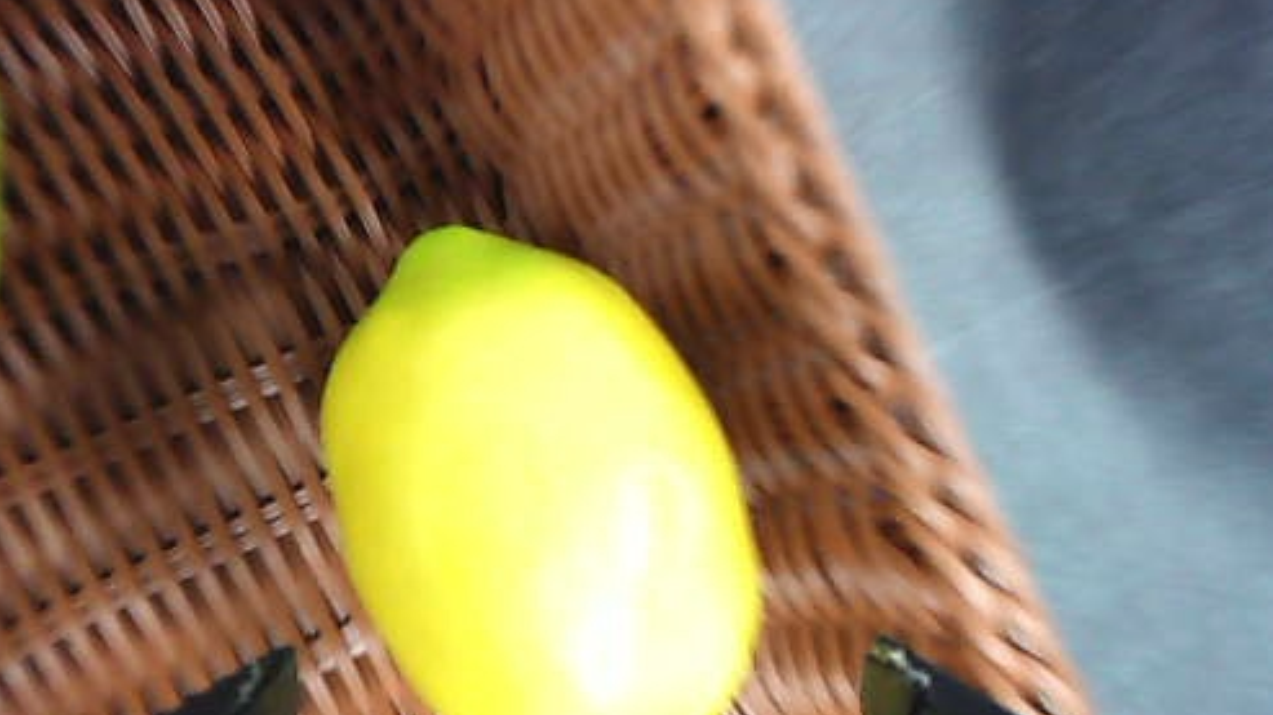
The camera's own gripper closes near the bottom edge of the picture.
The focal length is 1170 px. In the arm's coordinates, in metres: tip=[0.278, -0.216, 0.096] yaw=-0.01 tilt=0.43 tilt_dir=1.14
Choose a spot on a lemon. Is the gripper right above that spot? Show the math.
Lemon: pixel (543, 509)
Where the gripper would land: (561, 662)
Gap right in the picture ≈ -0.002 m
Gap up in the picture ≈ 0.019 m
Picture right, in the arm's axes = (cos(yaw), sin(yaw)) = (cos(-0.01), sin(-0.01)) = (1.000, -0.010)
Picture up, in the arm's axes = (-sin(yaw), cos(yaw)) = (0.010, 1.000)
Move = gap right × picture right + gap up × picture up = -0.002 × (1.000, -0.010) + 0.019 × (0.010, 1.000) = (-0.002, 0.019) m
New position = tip + move = (0.278, -0.216) + (-0.002, 0.019) = (0.276, -0.197) m
Distance to move = √((-0.002)² + 0.019²) = 0.019 m
Lined up (within 0.02 m)? 0.019 < 0.02, so yes
